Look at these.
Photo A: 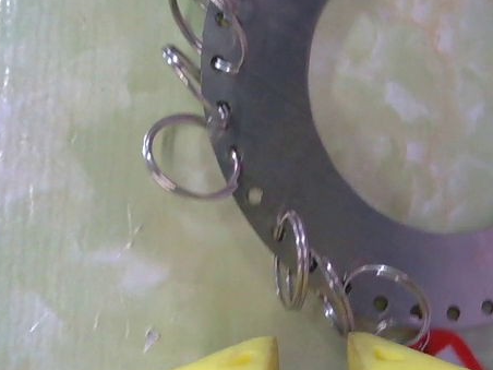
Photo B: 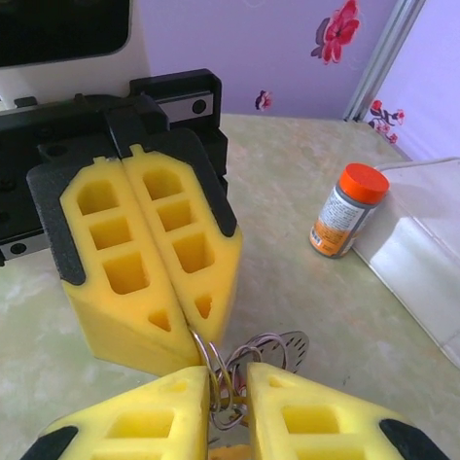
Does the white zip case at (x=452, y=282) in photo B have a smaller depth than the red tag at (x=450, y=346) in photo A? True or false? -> false
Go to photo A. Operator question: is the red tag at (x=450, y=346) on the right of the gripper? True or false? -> true
